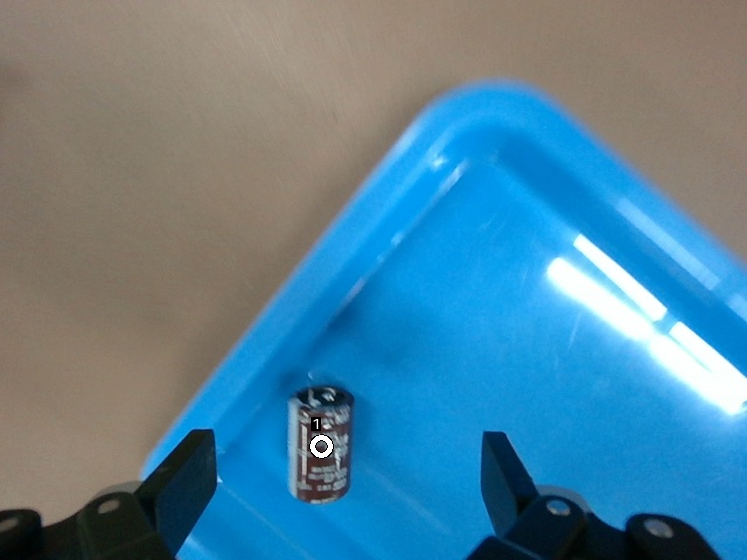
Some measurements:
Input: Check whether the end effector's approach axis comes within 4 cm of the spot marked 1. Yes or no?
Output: Yes
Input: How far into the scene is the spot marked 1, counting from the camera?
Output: 19.9 cm
